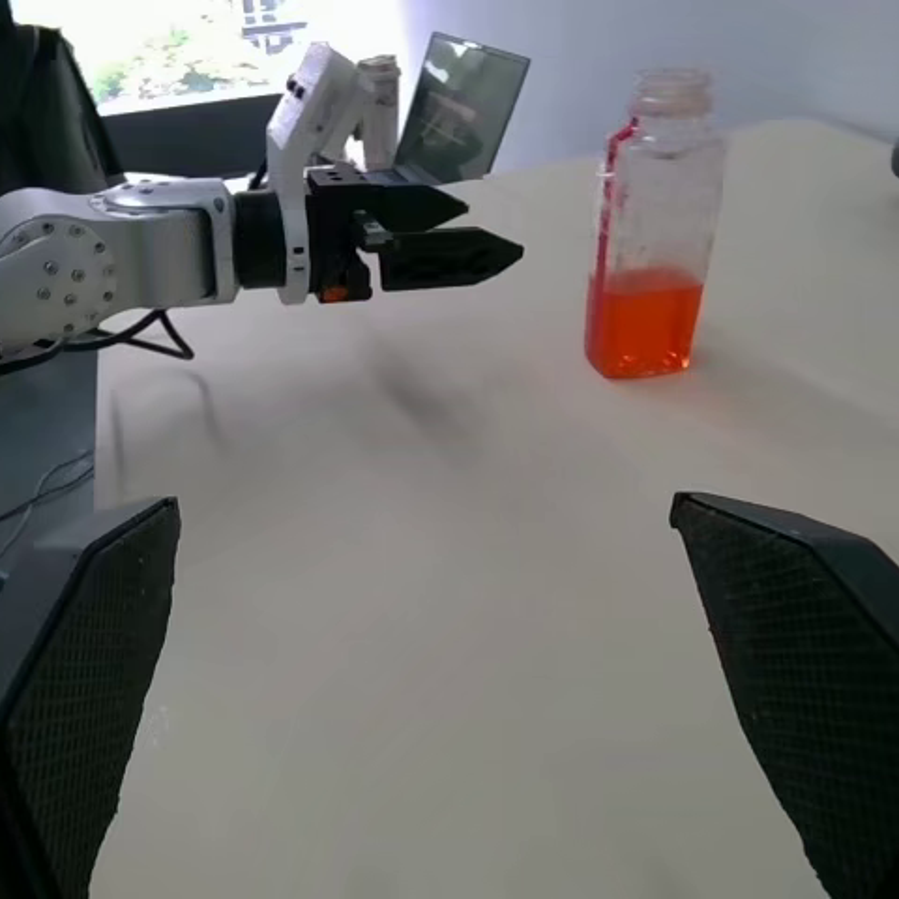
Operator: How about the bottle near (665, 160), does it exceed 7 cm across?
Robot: No.
